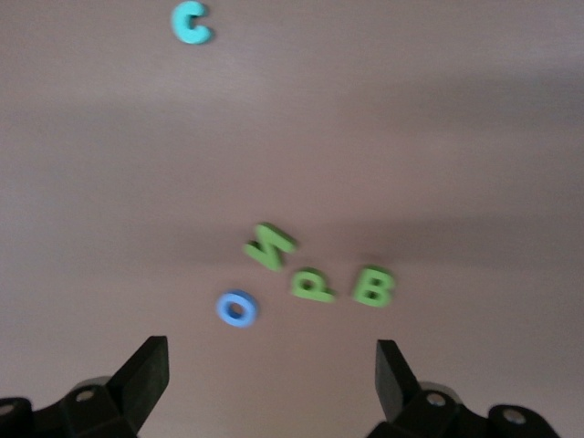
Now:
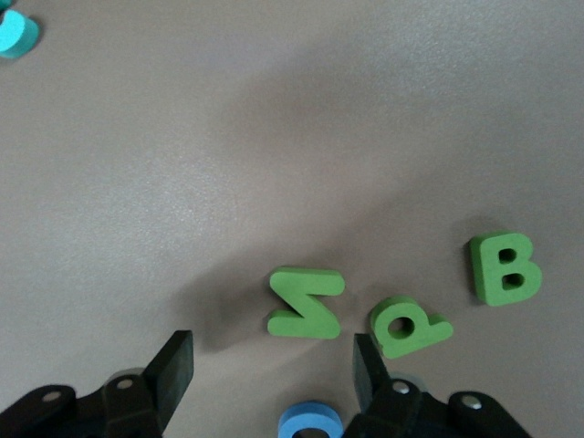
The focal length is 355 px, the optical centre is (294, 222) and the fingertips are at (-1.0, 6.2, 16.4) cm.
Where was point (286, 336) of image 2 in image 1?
[251, 256]
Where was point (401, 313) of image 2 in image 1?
[311, 278]
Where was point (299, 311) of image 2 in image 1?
[264, 249]
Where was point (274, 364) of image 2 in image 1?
[235, 264]
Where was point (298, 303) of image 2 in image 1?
[265, 245]
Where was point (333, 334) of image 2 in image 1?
[274, 269]
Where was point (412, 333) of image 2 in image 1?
[310, 290]
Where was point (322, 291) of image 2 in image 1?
[279, 246]
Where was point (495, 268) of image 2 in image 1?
[366, 284]
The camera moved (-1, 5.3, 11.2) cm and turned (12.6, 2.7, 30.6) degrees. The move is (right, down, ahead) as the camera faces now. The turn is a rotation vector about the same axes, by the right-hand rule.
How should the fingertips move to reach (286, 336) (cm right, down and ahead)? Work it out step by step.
Same point in image 1: (251, 256)
Lens distortion: small
Corrected for the turn = (251, 256) rotated by (-12.6, -2.7, -30.6) degrees = (278, 358)
Shift in y = 358 - 336 = 22 px
Pixels from centre = 358 - 222 = 136 px
Depth = (focal length · move down - pixels from centre · move ahead) / shift = (355 · 5.3 - 136 · 11.2) / 22 = (1881.5 - 1523.2) / 22 = 358.3 / 22 = 16.3 cm
Right of the camera = (x - centre x) · depth / focal length = (286 - 294) · 16.3 / 355 = -0.4 cm
Down from the camera = (y - centre y) · depth / focal length = (336 - 222) · 16.3 / 355 = 5.2 cm
From the fingertips = (right, down, depth) - fingertips = (-0.4, 5.2, 16.3) - (-1.0, 6.2, 16.4) = (0.6, -1.0, -0.1) cm
Between the fingers? yes
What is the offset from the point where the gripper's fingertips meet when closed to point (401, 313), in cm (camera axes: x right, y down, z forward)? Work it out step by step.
Same point in image 1: (311, 278)
Lens distortion: small
Corrected for the turn = (311, 278) rotated by (-12.6, -2.7, -30.6) degrees = (344, 345)
Shift in x = 344 - 401 = -57 px
Pixels from centre = 344 - 294 = 50 px
Depth = (focal length · move right - pixels from centre · move ahead) / shift = (355 · (-1) - 50 · 11.2) / (-57) = (-355 - 560) / (-57) = -915 / (-57) = 16.1 cm
Right of the camera = (x - centre x) · depth / focal length = (401 - 294) · 16.1 / 355 = 4.9 cm
Down from the camera = (y - centre y) · depth / focal length = (313 - 222) · 16.1 / 355 = 4.1 cm
From the fingertips = (right, down, depth) - fingertips = (4.9, 4.1, 16.1) - (-1.0, 6.2, 16.4) = (5.9, -2.1, -0.3) cm
Between the fingers? no
